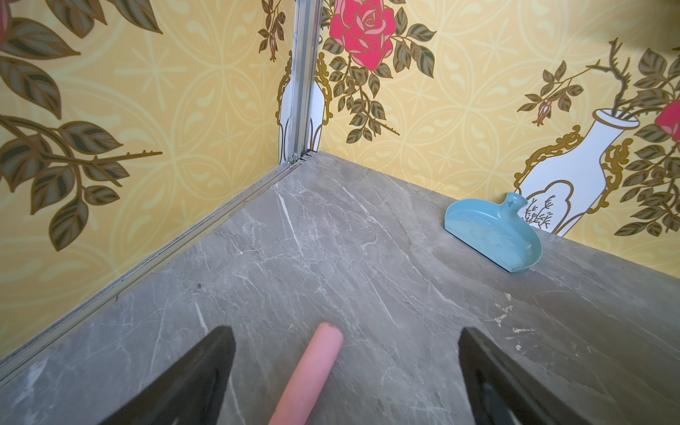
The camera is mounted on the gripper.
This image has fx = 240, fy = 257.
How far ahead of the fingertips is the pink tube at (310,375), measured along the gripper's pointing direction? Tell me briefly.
1.5 in ahead.
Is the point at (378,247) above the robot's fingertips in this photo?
Yes.
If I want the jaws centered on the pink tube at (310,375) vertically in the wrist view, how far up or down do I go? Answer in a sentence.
I'd say 3.5 in down.
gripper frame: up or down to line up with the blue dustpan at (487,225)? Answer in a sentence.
It's down in the gripper's frame.
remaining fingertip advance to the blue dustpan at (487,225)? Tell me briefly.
Approximately 11.6 in.
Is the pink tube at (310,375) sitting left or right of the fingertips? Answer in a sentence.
It's left for the pink tube at (310,375).
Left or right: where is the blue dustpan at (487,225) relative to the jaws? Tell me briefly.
Looks like right.
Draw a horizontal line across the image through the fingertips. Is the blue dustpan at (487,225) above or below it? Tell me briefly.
In the image, the blue dustpan at (487,225) is above the fingertips.
